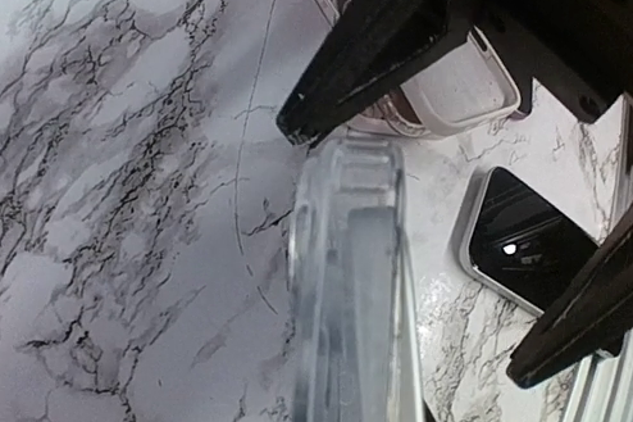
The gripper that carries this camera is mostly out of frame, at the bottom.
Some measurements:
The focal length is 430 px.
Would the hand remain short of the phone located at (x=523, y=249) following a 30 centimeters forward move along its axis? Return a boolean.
False
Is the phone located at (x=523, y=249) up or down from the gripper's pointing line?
Down.
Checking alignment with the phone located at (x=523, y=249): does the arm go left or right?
Right.
